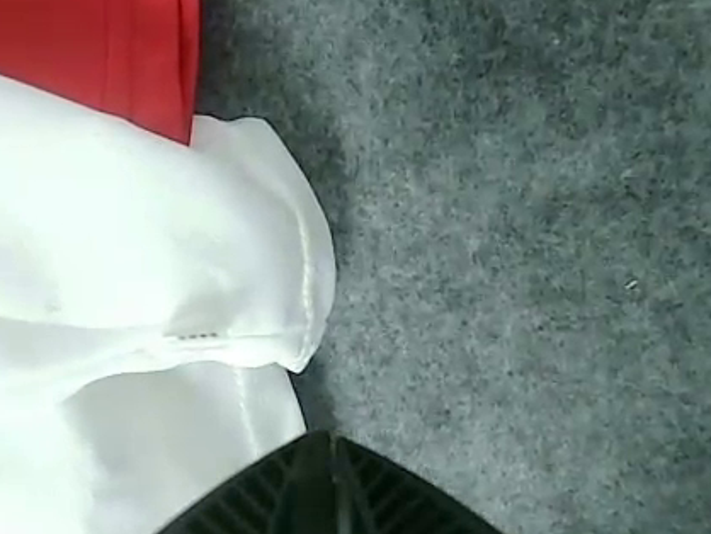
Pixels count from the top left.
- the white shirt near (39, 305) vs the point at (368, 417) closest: the white shirt near (39, 305)
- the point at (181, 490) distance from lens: 177 millimetres
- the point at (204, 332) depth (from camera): 163 millimetres
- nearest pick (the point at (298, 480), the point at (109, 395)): the point at (298, 480)
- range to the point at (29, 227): 148 millimetres
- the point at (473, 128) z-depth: 219 millimetres
